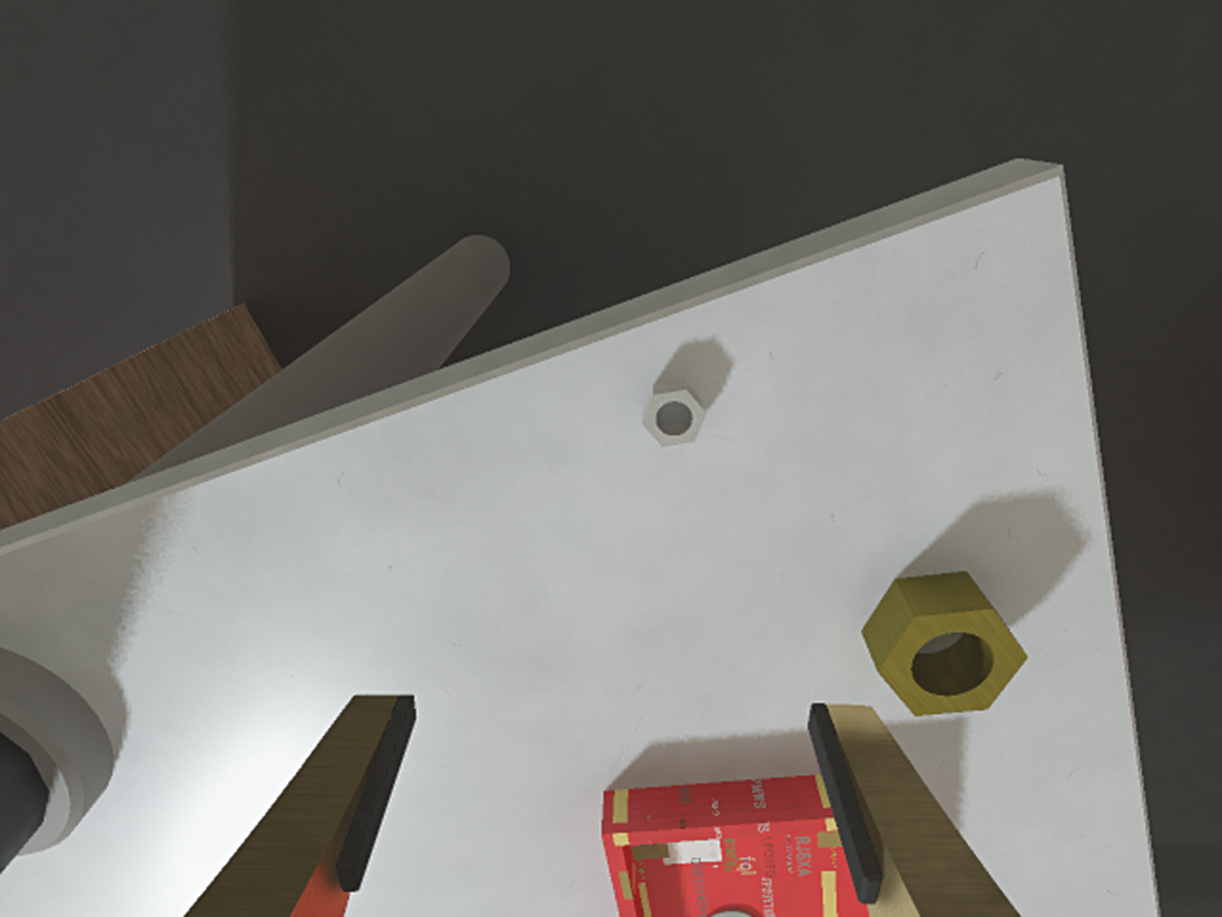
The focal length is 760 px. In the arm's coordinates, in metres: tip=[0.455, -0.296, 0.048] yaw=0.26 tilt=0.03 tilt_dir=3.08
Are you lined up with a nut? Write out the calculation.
Nut: at (673, 430)
Spot straight below the gripper: (627, 429)
Offset right in the image ≈ 0.013 m
Offset up in the image ≈ 0.002 m
Image right, in the arm's axes = (cos(yaw), sin(yaw)) = (cos(0.26), sin(0.26)) = (0.966, 0.257)
Image up, in the arm's axes = (-sin(yaw), cos(yaw)) = (-0.257, 0.966)
Move = offset right × image right + offset up × image up = 0.013 × (0.966, 0.257) + 0.002 × (-0.257, 0.966) = (0.012, 0.005) m
Target = tip + move = (0.455, -0.296) + (0.012, 0.005) = (0.467, -0.291) m
Length of the move = √(0.012² + 0.005²) = 0.013 m
Lined up (within 0.02 m)? 0.013 < 0.02, so yes
